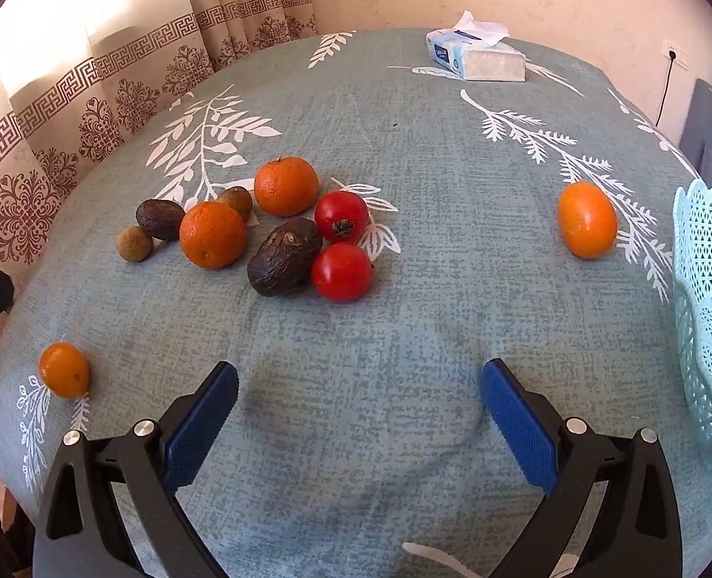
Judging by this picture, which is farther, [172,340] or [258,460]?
[172,340]

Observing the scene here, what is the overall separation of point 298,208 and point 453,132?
14.3 centimetres

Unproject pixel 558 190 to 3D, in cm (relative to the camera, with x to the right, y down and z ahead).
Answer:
(13.7, -6.5, 16.1)

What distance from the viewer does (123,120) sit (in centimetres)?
36.0

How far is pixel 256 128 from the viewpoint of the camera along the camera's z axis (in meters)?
0.261

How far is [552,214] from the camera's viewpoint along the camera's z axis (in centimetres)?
15.1

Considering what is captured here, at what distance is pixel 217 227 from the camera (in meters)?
0.142

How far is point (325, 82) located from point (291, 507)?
402 mm

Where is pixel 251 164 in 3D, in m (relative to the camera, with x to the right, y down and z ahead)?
(-0.086, -0.102, 0.222)

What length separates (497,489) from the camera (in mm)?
81

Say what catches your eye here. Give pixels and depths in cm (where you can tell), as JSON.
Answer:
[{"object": "tissue box", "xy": [476, 56], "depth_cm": 24.6}, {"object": "oranges", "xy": [213, 234], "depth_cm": 14.2}, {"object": "oval kumquat-like fruit", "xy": [65, 369]}, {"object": "basket", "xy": [710, 302]}, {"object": "lone orange fruit", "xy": [587, 219], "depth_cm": 11.5}]

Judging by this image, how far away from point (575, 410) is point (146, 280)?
24.6 cm

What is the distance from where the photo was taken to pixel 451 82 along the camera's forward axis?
0.878 ft

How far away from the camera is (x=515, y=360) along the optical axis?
10.9cm

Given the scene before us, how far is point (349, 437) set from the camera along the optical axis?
10.2cm

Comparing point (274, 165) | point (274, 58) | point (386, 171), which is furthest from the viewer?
point (274, 58)

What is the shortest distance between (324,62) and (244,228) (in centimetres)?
37.7

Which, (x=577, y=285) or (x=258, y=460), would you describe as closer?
(x=258, y=460)
